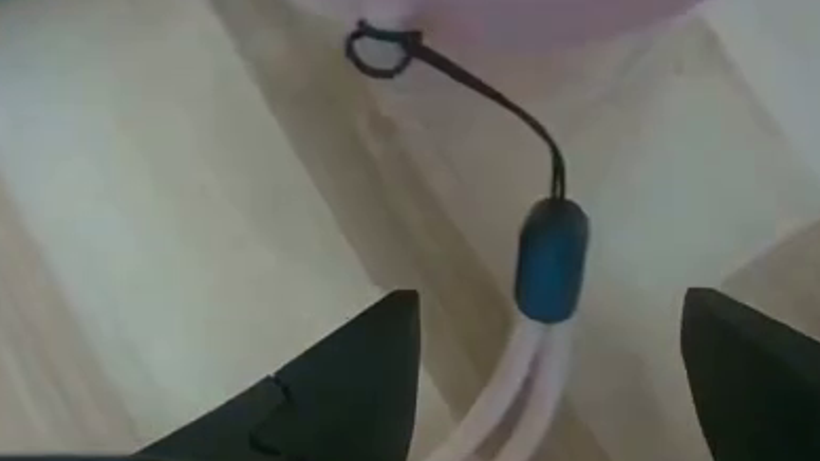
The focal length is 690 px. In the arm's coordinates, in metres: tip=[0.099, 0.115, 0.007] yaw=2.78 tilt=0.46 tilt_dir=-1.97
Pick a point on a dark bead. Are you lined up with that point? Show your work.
Dark bead: pixel (548, 261)
Where the gripper would land: (537, 304)
Offset right in the image ≈ 0.001 m
Offset up in the image ≈ 0.008 m
Image right, in the arm's axes = (cos(yaw), sin(yaw)) = (cos(2.78), sin(2.78)) = (-0.935, 0.354)
Image up, in the arm's axes = (-sin(yaw), cos(yaw)) = (-0.354, -0.935)
Move = offset right × image right + offset up × image up = 0.001 × (-0.935, 0.354) + 0.008 × (-0.354, -0.935) = (-0.004, -0.007) m
Goal = tip + move = (0.099, 0.115) + (-0.004, -0.007) = (0.095, 0.108) m
Distance to move = √((-0.004)² + (-0.007)²) = 0.008 m
Lined up (within 0.02 m)? 0.008 < 0.02, so yes
